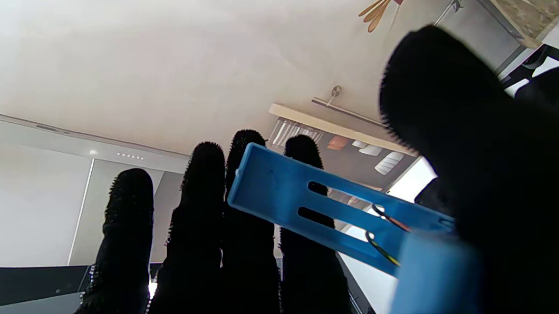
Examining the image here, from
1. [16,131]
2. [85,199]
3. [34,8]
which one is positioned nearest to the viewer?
[34,8]

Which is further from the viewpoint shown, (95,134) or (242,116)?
(242,116)

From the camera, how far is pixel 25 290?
1.827m

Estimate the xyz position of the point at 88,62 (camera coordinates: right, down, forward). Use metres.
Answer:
(-0.365, -0.182, 0.515)

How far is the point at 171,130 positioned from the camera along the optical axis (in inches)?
26.22

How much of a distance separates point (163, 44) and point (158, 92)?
10.4 cm

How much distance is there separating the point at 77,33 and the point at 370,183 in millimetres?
945

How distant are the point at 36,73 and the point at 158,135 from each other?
0.857 ft

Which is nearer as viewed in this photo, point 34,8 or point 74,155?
point 34,8

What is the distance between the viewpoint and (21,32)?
445mm

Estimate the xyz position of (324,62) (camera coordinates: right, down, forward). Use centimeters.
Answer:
(10.8, -23.1, 72.6)

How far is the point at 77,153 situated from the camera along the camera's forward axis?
59.3 centimetres

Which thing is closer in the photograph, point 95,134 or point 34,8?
point 34,8

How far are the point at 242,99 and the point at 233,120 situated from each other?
0.059 metres

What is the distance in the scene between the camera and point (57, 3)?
44.4cm

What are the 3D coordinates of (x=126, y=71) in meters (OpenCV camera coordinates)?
(-0.309, -0.174, 0.552)

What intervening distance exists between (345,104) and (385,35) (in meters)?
0.192

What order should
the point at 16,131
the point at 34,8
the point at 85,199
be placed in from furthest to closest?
the point at 85,199
the point at 16,131
the point at 34,8

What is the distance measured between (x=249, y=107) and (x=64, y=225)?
0.584 m

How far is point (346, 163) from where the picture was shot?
942mm

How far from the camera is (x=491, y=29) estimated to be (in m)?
0.842

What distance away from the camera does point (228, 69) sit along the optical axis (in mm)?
635

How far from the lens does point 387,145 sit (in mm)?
962
